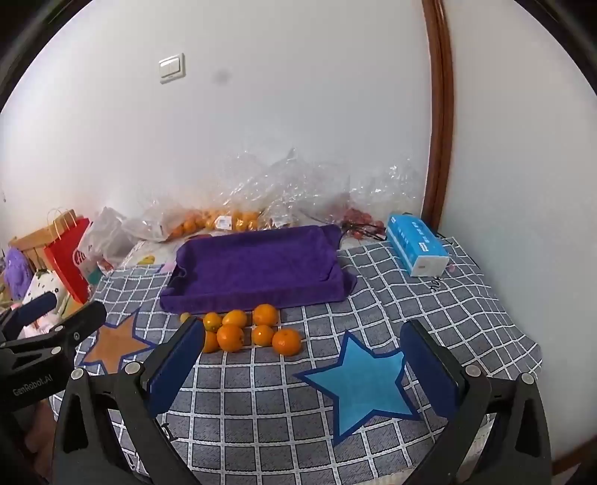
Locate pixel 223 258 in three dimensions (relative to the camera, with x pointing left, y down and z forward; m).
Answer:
(0.182, 0.008, 0.508)

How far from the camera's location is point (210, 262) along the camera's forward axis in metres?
0.495

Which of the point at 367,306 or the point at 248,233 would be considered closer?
the point at 367,306

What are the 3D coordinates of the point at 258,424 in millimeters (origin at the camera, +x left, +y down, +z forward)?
(55, 208, 221)

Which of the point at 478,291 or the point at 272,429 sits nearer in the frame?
the point at 272,429

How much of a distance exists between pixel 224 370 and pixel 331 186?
17.15 inches

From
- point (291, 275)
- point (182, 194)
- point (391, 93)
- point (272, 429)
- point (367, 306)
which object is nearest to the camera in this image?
point (272, 429)

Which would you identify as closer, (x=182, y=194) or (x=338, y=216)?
(x=338, y=216)

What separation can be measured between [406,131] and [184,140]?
0.670 metres

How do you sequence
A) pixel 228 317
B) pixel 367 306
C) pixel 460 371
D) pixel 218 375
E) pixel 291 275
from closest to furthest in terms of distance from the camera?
pixel 460 371, pixel 218 375, pixel 228 317, pixel 367 306, pixel 291 275

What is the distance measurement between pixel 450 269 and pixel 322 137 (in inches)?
18.96

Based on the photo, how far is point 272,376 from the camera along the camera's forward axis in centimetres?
27.5

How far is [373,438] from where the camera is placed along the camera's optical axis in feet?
0.651

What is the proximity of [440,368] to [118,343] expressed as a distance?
468 mm

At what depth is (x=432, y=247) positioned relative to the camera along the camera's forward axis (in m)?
0.408

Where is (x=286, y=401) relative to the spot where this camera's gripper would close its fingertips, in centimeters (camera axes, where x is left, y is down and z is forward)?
(2.1, 14.8, 11.7)

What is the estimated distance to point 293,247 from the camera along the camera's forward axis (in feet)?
1.735

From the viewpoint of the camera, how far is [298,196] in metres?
0.552

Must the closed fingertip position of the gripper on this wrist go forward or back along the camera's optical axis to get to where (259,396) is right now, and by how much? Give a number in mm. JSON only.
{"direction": "forward", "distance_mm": 124}

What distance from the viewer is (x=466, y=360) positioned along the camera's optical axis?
252 millimetres

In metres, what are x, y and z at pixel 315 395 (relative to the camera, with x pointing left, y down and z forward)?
(-0.016, 0.178, 0.252)

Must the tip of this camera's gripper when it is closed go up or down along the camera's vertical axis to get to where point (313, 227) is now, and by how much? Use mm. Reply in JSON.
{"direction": "up", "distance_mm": 100}

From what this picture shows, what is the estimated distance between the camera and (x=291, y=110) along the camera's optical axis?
21.35 inches

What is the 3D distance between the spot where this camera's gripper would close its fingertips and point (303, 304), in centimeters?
26.1

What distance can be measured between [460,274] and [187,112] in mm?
837

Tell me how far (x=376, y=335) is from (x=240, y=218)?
0.455 m

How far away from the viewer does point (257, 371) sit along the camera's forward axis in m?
0.281
